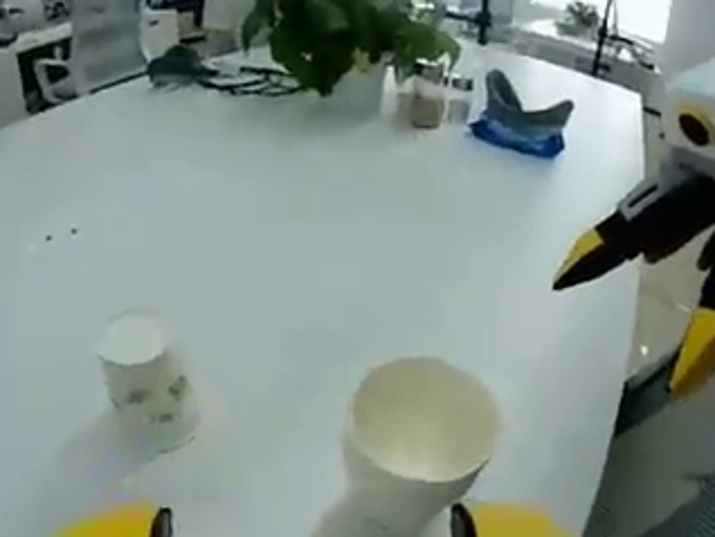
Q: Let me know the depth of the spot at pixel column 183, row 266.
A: 46.9 cm
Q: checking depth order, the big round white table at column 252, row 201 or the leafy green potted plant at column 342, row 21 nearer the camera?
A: the big round white table
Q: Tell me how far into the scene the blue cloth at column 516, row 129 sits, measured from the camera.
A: 79.4 cm
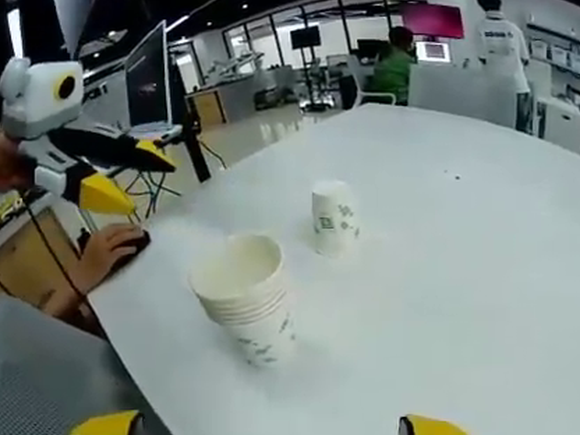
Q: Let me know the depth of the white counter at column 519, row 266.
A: 29.5 cm
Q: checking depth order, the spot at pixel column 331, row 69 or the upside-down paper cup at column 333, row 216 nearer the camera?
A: the upside-down paper cup at column 333, row 216
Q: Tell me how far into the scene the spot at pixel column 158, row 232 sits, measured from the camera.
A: 52.4 cm
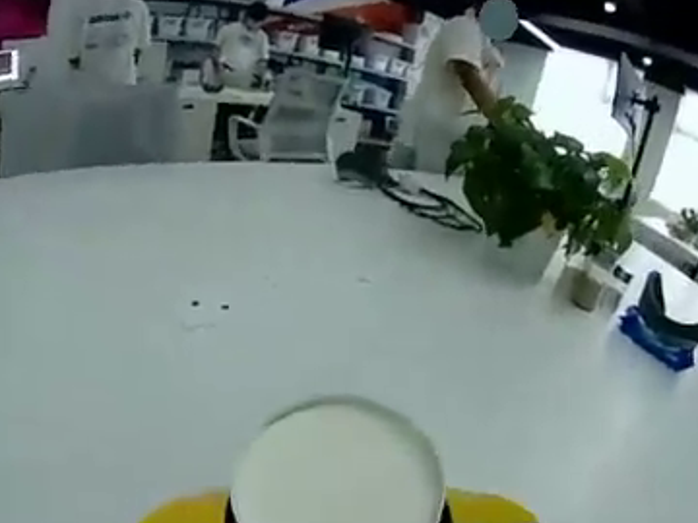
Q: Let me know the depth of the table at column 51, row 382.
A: 27.3 cm
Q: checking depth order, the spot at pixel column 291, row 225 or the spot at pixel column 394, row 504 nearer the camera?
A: the spot at pixel column 394, row 504
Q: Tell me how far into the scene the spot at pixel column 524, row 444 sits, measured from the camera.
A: 34.4 cm
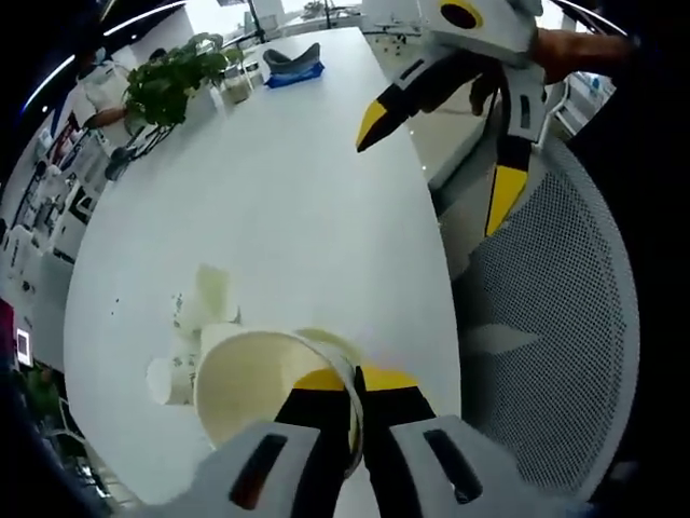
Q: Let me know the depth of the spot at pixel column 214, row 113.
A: 50.4 cm
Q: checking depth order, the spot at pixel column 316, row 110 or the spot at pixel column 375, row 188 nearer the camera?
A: the spot at pixel column 375, row 188
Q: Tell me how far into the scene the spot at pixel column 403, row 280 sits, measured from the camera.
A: 25.1 cm
